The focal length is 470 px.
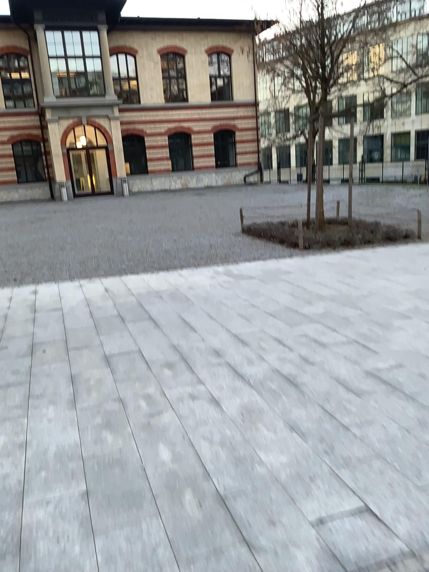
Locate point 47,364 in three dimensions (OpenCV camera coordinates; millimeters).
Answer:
(-1387, 703, 3939)

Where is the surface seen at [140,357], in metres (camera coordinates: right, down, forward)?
(-0.62, 0.66, 4.00)

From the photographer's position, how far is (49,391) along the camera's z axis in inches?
136

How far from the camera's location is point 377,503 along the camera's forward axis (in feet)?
7.14

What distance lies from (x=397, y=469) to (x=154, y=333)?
269 centimetres

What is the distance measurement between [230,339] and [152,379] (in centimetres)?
102

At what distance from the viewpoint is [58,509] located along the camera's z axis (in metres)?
2.20

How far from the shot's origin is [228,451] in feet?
8.57

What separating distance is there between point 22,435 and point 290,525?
170cm

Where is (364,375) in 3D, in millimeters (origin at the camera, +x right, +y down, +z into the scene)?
(1116, 709, 3506)

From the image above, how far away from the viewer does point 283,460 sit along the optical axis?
2512 millimetres

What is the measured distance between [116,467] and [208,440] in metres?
0.53

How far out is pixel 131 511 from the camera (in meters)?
2.18

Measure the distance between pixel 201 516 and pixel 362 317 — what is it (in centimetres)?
314

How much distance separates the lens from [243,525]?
2070mm

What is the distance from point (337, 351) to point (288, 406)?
108 cm

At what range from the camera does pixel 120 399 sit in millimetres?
3254

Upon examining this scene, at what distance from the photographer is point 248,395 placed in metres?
3.26
